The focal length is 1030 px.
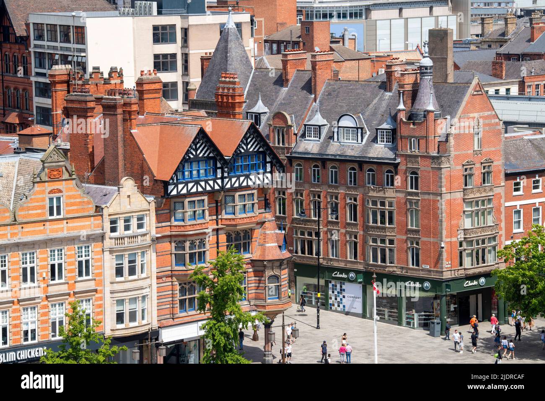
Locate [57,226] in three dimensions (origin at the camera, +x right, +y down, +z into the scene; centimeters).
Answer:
(-1148, 141, 5506)

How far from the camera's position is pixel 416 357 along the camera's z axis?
68000mm

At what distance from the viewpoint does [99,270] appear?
56938 millimetres

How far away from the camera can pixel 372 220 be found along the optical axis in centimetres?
7862

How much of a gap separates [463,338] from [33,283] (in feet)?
107

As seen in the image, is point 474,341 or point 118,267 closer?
point 118,267

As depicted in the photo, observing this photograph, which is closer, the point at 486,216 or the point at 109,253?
the point at 109,253

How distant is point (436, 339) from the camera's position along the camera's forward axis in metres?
73.6

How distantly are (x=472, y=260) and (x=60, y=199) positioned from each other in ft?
110

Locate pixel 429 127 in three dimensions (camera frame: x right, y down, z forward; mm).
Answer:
(11305, -5269, 74125)

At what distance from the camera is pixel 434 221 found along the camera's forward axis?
74.9 m

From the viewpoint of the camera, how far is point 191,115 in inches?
2808

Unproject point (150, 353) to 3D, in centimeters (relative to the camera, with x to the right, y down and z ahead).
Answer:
(-706, 884, 5981)

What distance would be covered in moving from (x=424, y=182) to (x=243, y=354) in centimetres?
2120

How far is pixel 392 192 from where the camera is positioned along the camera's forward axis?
3034 inches

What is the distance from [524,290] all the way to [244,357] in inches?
757

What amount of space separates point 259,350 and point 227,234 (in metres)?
9.06

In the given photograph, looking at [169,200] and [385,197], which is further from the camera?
[385,197]

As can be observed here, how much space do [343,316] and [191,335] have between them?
20558 millimetres

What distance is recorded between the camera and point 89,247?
5650 cm

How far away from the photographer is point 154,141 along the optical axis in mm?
61656
